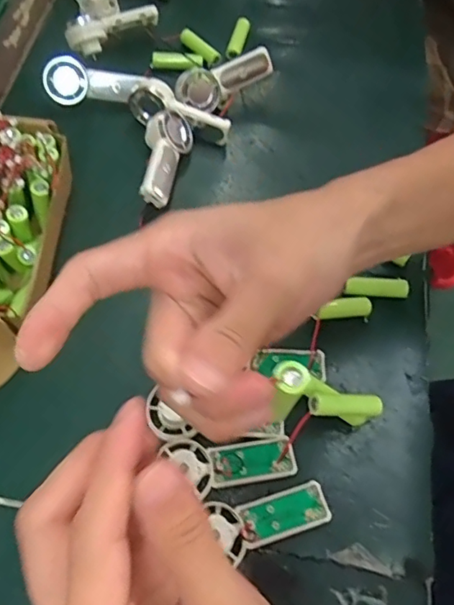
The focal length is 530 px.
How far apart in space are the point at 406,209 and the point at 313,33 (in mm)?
385

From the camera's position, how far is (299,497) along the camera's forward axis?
1.130ft

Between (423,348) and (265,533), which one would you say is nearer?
(265,533)

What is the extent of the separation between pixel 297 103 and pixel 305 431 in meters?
0.312

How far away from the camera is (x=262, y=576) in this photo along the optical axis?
33.3 cm

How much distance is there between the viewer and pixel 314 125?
49.0 centimetres

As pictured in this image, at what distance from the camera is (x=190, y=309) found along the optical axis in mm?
220

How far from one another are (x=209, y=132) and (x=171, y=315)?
0.995ft

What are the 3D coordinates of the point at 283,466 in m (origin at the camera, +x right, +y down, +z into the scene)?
(0.037, 0.107, 0.352)

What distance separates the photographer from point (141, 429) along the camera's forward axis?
0.598 feet

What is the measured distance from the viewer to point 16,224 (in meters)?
0.368

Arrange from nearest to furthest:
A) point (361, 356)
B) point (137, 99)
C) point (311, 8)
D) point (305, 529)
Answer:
1. point (305, 529)
2. point (361, 356)
3. point (137, 99)
4. point (311, 8)

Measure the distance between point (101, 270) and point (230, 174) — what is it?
28.8 centimetres

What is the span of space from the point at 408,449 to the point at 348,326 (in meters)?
0.095

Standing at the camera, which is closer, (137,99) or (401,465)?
(401,465)

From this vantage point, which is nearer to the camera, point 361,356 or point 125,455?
point 125,455

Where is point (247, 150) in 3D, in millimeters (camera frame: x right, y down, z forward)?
(19, -140, 478)

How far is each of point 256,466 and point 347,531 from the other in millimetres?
70

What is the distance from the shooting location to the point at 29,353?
0.617 feet

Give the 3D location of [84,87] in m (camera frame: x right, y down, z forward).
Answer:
(-0.130, -0.197, 0.469)

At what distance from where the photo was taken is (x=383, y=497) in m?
0.357

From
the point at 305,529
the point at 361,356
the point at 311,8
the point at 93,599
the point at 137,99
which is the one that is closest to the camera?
the point at 93,599

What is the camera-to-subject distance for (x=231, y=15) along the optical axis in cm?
55.8
